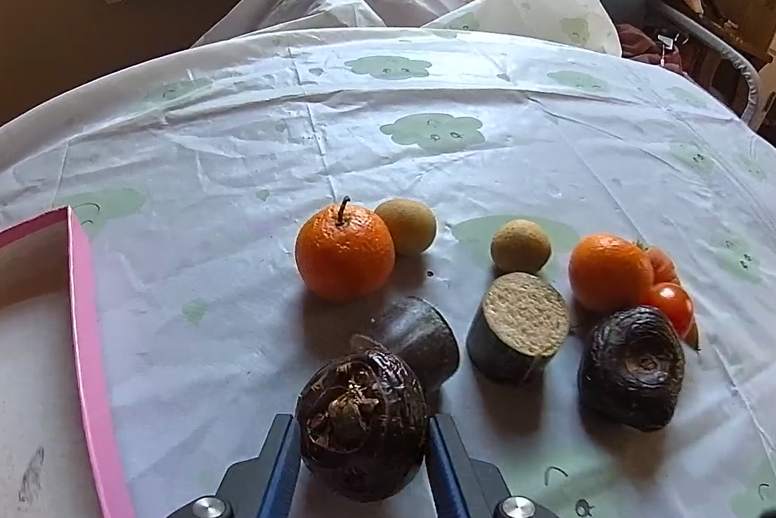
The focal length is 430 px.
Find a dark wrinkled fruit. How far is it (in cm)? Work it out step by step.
Pixel: (361, 411)
Endpoints: (341, 358), (385, 498)
Size in pixels = √((385 - 341)² + (498 - 358)²) = 147 px
True size ≈ 4.1 cm
Distance from the camera = focal length × true size / size in pixels = 430 × 4.1 / 147 = 12.0 cm
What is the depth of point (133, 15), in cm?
71.2
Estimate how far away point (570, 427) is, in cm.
14.6
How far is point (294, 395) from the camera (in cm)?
15.1
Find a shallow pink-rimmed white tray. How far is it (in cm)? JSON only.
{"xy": [10, 373], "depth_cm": 14.1}
